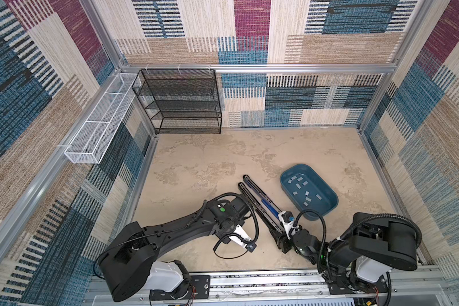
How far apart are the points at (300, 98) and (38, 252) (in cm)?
113.6
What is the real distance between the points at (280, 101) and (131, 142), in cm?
77.2
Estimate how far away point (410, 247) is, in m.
0.459
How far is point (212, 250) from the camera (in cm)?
67.6
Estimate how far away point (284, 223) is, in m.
0.769
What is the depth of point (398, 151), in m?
0.974
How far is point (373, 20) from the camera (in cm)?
83.5
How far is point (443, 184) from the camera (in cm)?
75.1
